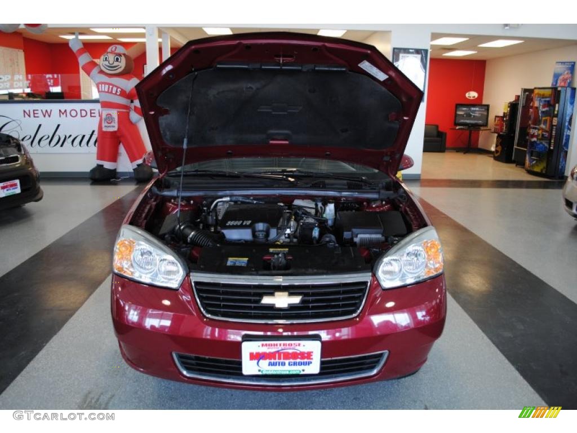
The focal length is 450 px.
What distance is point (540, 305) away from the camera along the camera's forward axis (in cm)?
283

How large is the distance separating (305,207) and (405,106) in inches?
28.5

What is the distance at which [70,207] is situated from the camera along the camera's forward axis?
520 centimetres

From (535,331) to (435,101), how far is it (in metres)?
11.5

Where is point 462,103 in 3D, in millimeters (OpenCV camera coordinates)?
(4912, -3192, 12758)

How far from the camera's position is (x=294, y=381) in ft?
5.20

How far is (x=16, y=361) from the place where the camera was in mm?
2131

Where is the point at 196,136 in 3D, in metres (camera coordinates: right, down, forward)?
(-0.48, -0.42, 2.35)

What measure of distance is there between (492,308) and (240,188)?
67.4 inches

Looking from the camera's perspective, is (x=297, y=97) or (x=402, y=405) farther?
(x=297, y=97)

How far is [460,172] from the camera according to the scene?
8609mm

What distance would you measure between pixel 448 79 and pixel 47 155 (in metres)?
10.5

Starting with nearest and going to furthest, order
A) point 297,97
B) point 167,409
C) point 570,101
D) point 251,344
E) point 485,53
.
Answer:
1. point 251,344
2. point 167,409
3. point 297,97
4. point 570,101
5. point 485,53

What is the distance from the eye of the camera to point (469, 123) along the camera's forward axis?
12211 mm

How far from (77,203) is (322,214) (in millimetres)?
4023

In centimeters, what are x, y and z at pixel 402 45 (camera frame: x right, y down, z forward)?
(176, -263, 697)

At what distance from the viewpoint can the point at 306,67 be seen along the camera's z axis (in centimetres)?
209

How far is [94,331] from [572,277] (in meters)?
3.27

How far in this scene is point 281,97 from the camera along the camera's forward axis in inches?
88.9

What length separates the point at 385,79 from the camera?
2045mm

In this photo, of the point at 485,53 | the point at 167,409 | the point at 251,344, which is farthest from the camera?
the point at 485,53

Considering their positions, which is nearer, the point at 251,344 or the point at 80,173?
the point at 251,344

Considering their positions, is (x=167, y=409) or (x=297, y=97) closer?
(x=167, y=409)
